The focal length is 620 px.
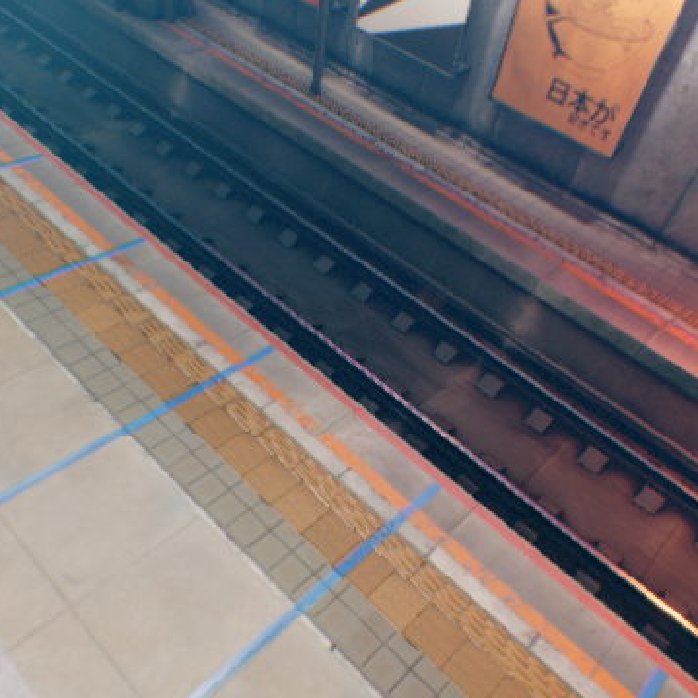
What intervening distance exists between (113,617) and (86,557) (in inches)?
28.9

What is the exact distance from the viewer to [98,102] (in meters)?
15.7

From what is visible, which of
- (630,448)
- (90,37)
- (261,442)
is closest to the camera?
(261,442)

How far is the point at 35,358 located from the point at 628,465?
8587 millimetres

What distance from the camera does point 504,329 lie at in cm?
1122

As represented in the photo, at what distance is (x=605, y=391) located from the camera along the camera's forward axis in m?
10.4

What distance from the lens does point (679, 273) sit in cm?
1152

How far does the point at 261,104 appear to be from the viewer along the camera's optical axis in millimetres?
14042

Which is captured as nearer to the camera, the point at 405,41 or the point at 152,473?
the point at 152,473

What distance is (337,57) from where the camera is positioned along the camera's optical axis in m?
15.6

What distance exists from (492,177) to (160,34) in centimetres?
891

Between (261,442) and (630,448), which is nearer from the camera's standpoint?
(261,442)

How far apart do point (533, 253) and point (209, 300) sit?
5824 millimetres

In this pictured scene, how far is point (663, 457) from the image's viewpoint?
1000 cm

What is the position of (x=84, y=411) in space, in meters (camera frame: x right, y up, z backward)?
(-3.16, -0.78, -7.47)

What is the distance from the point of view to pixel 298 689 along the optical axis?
546 cm

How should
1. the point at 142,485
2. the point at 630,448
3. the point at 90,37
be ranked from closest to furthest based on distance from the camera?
1. the point at 142,485
2. the point at 630,448
3. the point at 90,37

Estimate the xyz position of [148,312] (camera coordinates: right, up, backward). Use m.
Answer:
(-2.80, 0.47, -8.88)

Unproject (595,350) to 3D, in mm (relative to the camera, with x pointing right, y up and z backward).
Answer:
(4185, -84, -10520)

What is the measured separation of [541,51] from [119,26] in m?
10.7

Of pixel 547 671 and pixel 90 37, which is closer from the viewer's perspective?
pixel 547 671

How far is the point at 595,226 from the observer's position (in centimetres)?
1230

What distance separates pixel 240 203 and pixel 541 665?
34.8 feet
